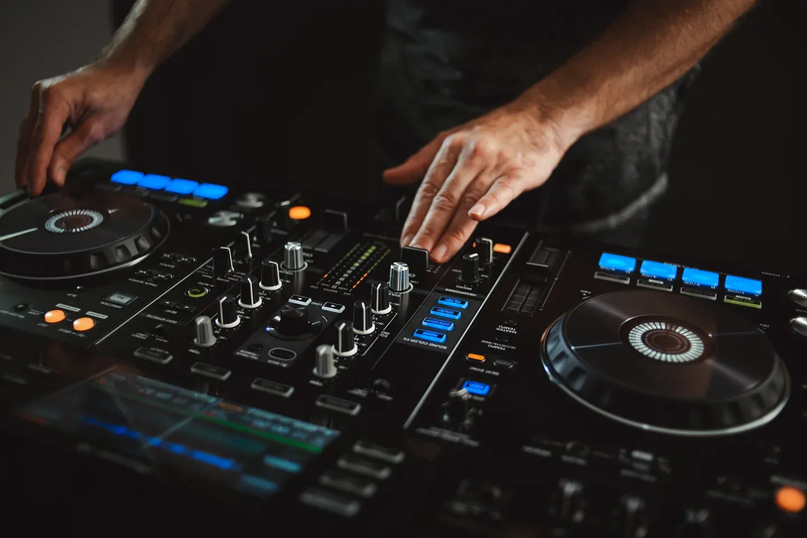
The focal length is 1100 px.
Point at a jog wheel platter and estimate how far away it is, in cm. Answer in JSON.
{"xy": [667, 363], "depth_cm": 76.5}
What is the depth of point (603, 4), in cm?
110.7
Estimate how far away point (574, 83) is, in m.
1.027
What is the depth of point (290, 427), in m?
0.740
